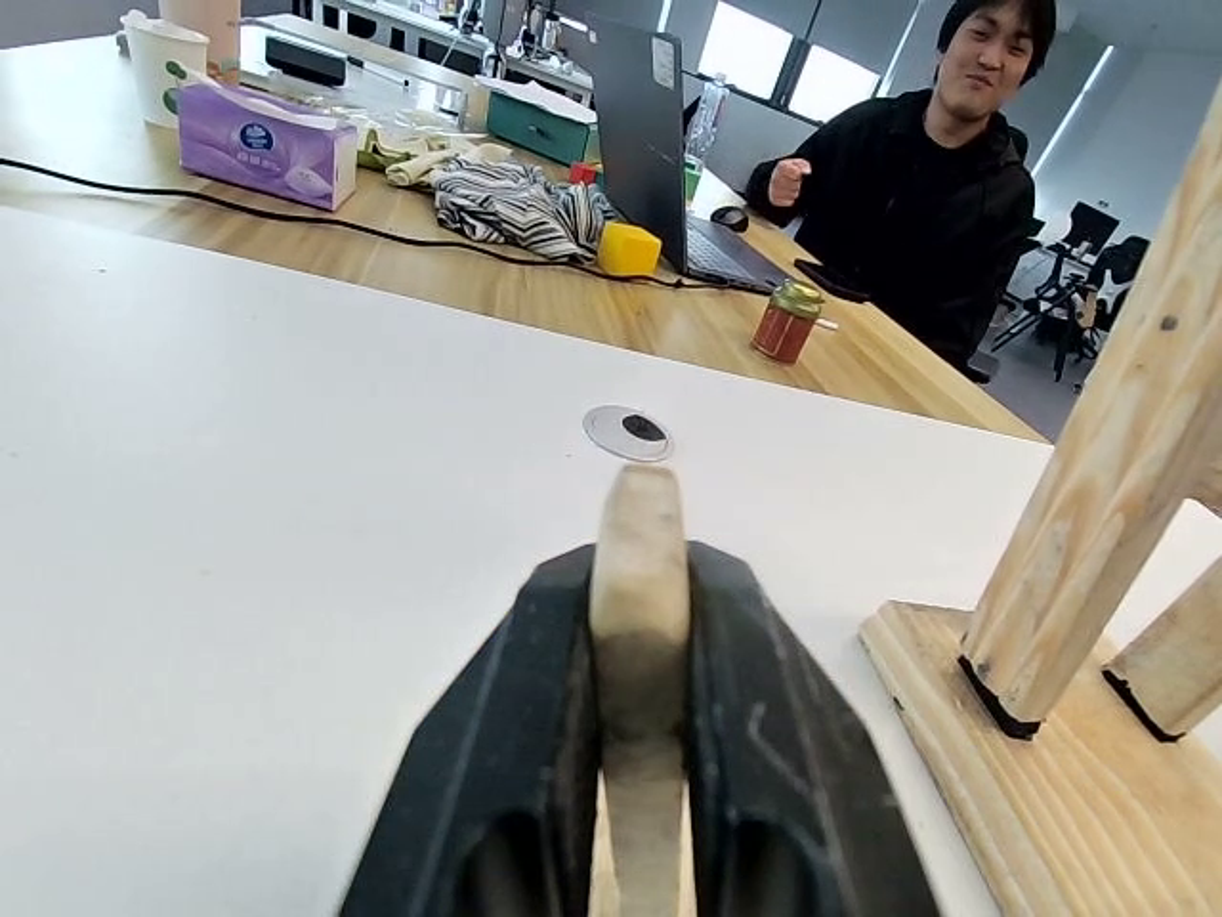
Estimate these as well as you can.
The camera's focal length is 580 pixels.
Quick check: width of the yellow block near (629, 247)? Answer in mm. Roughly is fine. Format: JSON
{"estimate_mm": 69}

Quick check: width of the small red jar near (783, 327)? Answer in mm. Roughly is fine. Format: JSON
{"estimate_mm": 50}

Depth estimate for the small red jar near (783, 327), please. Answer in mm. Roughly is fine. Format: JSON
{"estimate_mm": 563}

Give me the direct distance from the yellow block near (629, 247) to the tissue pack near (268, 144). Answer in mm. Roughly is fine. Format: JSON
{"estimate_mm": 334}

